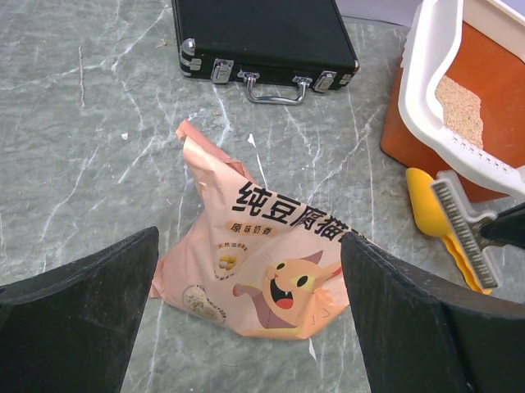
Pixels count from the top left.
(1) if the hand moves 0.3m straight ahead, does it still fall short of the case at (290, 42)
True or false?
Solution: true
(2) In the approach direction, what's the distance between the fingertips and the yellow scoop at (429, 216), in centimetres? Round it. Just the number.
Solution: 21
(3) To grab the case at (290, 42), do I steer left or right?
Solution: right
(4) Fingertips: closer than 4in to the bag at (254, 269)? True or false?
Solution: false
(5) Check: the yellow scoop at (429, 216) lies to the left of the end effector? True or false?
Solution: false
